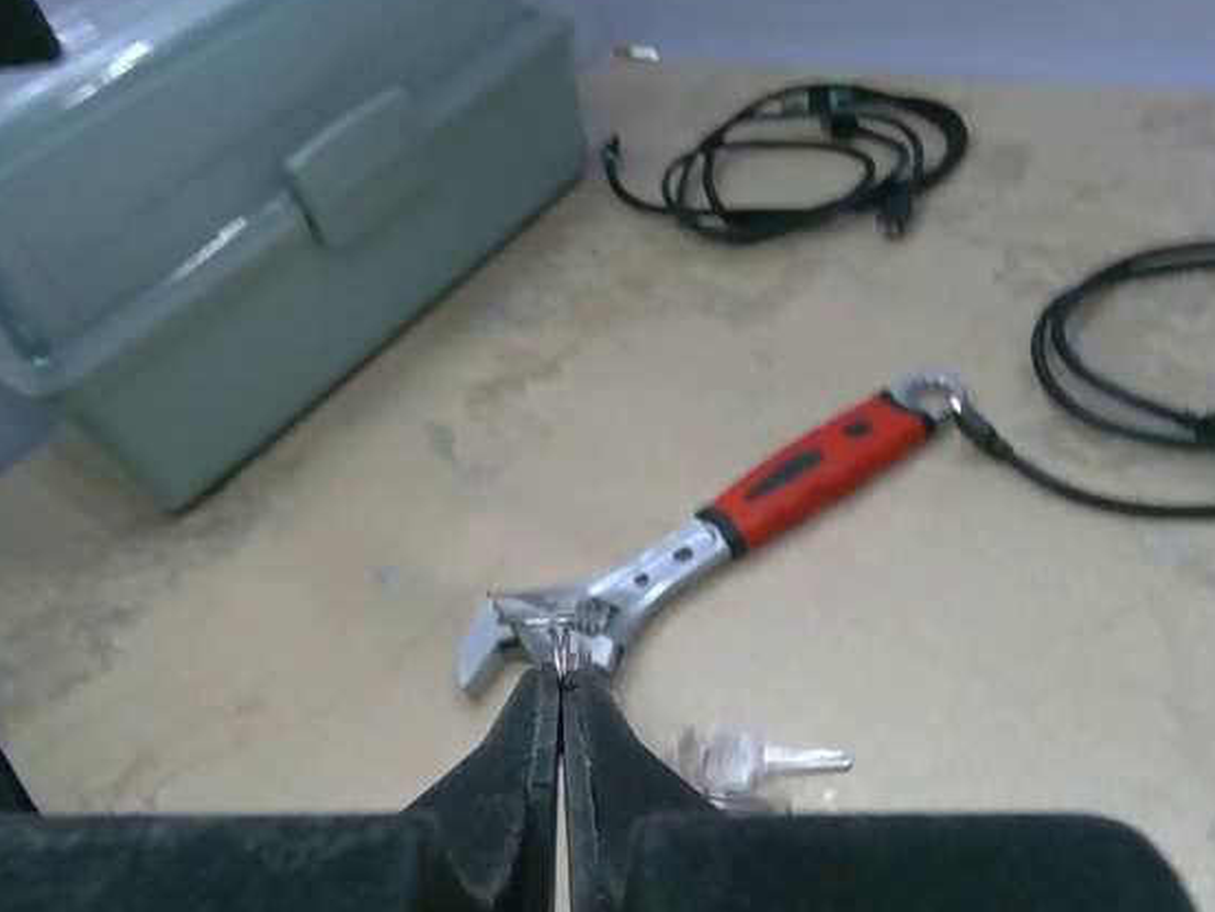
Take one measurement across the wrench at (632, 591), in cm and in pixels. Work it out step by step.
Actual size ≈ 22.7 cm
Endpoints: (459, 681), (927, 439)
Apparent size = √((927 − 459)² + (681 − 439)²) = 527 px
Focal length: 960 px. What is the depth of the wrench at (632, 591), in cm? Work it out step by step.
Distance = focal length × actual size / apparent size = 960 × 22.7 / 527 = 41.4 cm
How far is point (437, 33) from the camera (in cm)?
57.0
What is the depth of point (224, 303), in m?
0.506
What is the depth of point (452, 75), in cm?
58.3
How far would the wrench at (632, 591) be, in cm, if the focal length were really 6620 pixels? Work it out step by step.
Distance = focal length × actual size / apparent size = 6620 × 22.7 / 527 = 285.1 cm
